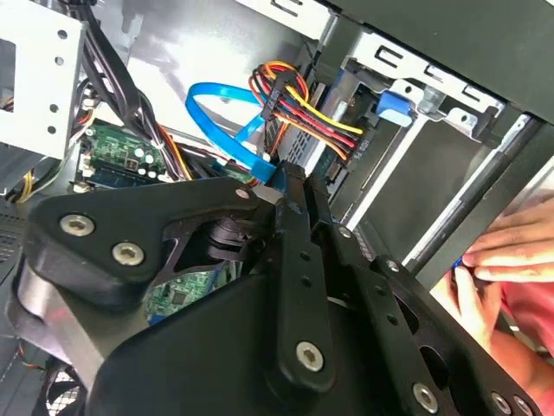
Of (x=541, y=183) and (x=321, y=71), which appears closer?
(x=321, y=71)

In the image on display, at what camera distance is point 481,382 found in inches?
3.12

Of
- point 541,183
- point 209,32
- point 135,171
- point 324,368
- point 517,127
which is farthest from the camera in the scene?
point 541,183

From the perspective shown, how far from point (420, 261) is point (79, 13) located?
0.713ft

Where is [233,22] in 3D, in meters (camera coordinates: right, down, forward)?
(-0.034, -0.148, 0.276)

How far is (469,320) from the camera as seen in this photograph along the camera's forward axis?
42.4cm

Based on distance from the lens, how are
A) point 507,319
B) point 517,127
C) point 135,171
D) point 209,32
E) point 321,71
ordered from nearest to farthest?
1. point 321,71
2. point 517,127
3. point 209,32
4. point 135,171
5. point 507,319

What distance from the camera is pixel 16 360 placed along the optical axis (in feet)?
1.094

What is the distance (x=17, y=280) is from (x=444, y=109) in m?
0.180

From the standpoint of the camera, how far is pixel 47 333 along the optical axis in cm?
7.1

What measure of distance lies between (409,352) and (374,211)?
225 millimetres

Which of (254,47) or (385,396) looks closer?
(385,396)

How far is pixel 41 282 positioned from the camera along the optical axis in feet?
0.213

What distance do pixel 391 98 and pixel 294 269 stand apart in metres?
0.116

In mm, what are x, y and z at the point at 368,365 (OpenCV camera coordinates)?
(20, 35, 75)

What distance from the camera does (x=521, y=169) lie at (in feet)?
0.565

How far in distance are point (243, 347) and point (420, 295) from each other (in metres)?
0.065

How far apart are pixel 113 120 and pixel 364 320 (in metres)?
0.288

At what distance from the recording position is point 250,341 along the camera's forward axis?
0.069 meters

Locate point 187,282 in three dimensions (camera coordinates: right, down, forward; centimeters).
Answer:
(-10.3, 8.9, 40.3)

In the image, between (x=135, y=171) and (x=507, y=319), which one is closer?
(x=135, y=171)

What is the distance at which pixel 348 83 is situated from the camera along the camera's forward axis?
0.179 meters

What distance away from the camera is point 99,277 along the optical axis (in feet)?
0.206
